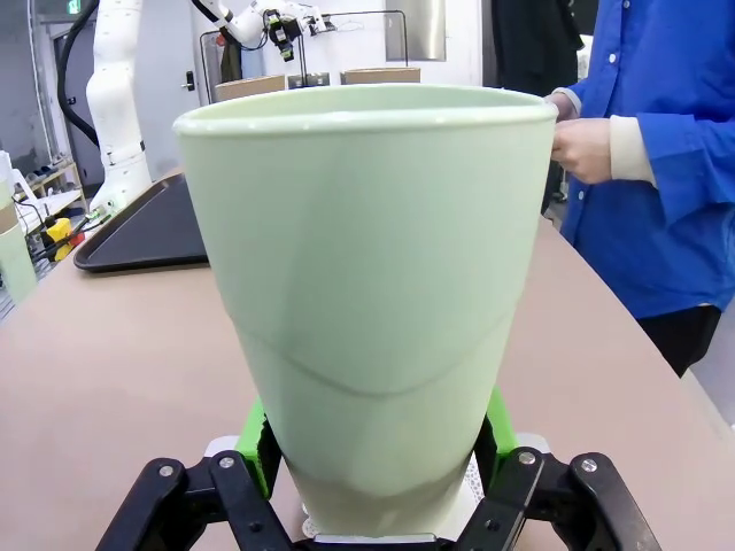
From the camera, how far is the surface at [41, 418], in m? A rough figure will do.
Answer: 0.22 meters.
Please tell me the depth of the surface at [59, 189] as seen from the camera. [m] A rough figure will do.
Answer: 2.77 meters.
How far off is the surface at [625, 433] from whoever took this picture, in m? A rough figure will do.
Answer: 0.19 meters.
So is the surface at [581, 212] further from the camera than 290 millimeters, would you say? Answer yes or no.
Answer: Yes.
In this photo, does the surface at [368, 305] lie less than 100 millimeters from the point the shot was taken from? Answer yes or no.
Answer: Yes.
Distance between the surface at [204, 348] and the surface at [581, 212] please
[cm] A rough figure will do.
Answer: 53 centimeters.
